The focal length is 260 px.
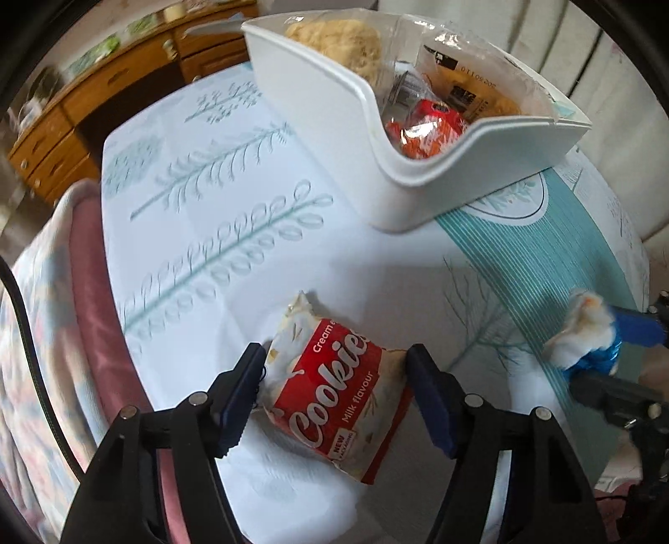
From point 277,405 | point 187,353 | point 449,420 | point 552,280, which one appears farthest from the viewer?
point 552,280

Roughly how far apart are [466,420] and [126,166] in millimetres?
295

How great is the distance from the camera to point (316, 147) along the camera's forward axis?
0.150 metres

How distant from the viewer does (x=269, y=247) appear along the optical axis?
13.5cm

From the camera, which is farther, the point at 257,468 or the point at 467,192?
the point at 467,192

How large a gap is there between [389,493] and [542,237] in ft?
0.663

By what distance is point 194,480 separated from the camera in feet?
0.137

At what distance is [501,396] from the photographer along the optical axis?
0.357 feet

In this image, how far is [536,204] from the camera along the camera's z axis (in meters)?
0.162

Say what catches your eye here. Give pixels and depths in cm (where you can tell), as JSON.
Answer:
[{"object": "red-and-cream packet", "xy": [334, 384], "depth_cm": 9.3}, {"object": "white bin", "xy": [418, 184]}, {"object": "orange-red wrapper", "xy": [422, 129]}]

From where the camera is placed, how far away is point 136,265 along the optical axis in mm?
128

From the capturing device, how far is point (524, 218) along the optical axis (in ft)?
0.506

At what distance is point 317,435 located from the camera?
0.085 meters

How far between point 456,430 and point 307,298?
8.8 centimetres

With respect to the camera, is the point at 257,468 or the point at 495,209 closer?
the point at 257,468

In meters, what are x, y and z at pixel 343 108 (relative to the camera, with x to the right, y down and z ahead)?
(0.005, -0.077, 0.095)

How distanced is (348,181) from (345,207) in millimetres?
17

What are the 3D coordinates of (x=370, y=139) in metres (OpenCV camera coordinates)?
(0.015, -0.056, 0.089)
